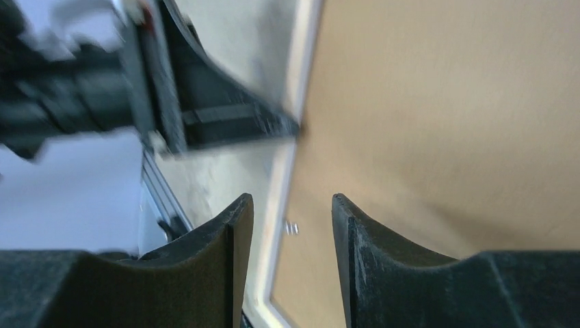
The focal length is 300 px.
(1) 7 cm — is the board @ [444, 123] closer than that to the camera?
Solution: no
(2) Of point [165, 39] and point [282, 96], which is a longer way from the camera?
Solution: point [282, 96]
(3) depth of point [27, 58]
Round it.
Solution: 18 cm
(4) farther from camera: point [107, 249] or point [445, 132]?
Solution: point [107, 249]
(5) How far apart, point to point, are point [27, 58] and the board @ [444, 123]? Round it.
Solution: 25 cm
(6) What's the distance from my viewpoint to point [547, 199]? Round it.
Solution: 12 cm
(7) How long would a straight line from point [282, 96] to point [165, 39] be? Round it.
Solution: 10 cm
